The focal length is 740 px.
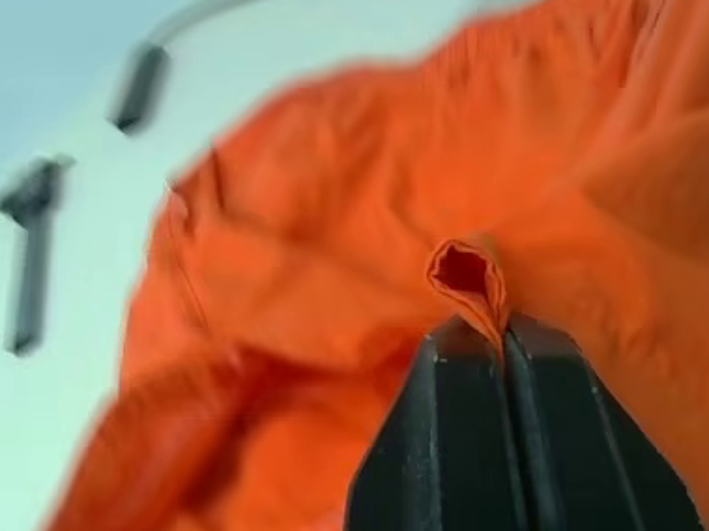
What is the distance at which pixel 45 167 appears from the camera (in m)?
0.578

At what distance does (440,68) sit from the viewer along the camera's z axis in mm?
325

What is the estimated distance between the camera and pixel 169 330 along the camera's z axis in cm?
27.6

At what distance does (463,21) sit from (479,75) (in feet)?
0.456

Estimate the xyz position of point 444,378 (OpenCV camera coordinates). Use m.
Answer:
(0.009, 0.012, 0.075)

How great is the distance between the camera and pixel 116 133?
0.584 metres

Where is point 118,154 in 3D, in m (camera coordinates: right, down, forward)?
(-0.169, -0.080, 0.554)

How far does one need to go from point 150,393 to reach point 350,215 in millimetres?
105

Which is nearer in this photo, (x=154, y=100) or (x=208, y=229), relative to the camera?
(x=208, y=229)

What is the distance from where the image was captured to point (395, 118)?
1.040ft

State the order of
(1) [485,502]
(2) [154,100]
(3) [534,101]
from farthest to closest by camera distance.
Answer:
1. (2) [154,100]
2. (3) [534,101]
3. (1) [485,502]

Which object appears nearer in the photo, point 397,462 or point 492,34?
point 397,462

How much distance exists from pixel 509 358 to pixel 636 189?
0.270 ft

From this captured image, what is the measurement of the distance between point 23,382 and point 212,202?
0.171m

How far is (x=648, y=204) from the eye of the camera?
0.146m

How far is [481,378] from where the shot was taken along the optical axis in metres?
0.075

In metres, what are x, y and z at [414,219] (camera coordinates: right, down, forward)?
(0.021, -0.016, 0.265)

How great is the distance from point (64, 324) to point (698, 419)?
0.382 metres

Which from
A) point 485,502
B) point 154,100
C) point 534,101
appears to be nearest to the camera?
point 485,502

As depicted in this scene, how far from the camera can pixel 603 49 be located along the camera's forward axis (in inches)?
10.51

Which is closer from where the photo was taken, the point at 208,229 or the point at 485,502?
the point at 485,502

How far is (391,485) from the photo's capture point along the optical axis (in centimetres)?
6.6
